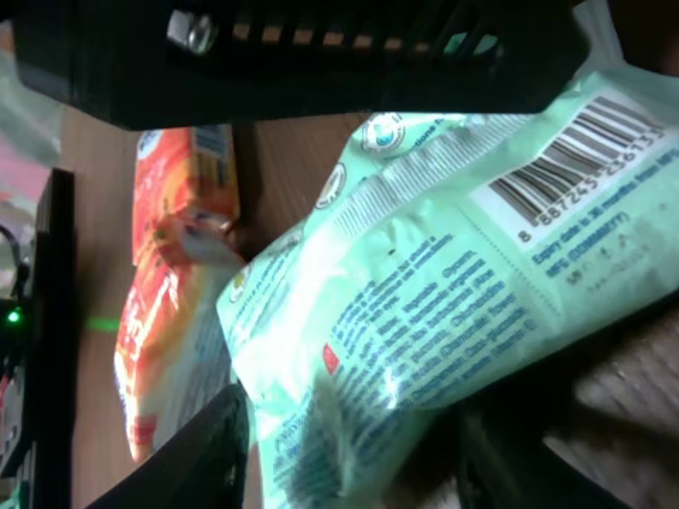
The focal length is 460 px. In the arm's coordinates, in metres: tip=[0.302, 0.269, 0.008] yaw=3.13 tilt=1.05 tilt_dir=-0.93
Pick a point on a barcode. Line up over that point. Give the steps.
Barcode: pixel (607, 139)
Where the gripper would land: (340, 421)
Error right in the image ≈ 0.056 m
Error up in the image ≈ 0.045 m
Image right, in the arm's axes = (cos(yaw), sin(yaw)) = (cos(3.13), sin(3.13)) = (-1.000, 0.012)
Image up, in the arm's axes = (-sin(yaw), cos(yaw)) = (-0.012, -1.000)
Move = error right × image right + error up × image up = 0.056 × (-1.000, 0.012) + 0.045 × (-0.012, -1.000) = (-0.057, -0.044) m
Target = tip + move = (0.302, 0.269) + (-0.057, -0.044) = (0.245, 0.225) m
Distance to move = √((-0.057)² + (-0.044)²) = 0.072 m
Lined up before the move (within 0.02 m)? 0.072 ≥ 0.02, so no
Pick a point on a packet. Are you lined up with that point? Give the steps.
Packet: pixel (501, 241)
Where the gripper would land: (340, 421)
Error right in the image ≈ 0.041 m
Error up in the image ≈ 0.028 m
Image right, in the arm's axes = (cos(yaw), sin(yaw)) = (cos(3.13), sin(3.13)) = (-1.000, 0.012)
Image up, in the arm's axes = (-sin(yaw), cos(yaw)) = (-0.012, -1.000)
Move = error right × image right + error up × image up = 0.041 × (-1.000, 0.012) + 0.028 × (-0.012, -1.000) = (-0.041, -0.028) m
Target = tip + move = (0.302, 0.269) + (-0.041, -0.028) = (0.261, 0.241) m
Distance to move = √((-0.041)² + (-0.028)²) = 0.050 m
Lined up (within 0.02 m)? 0.050 ≥ 0.02, so no
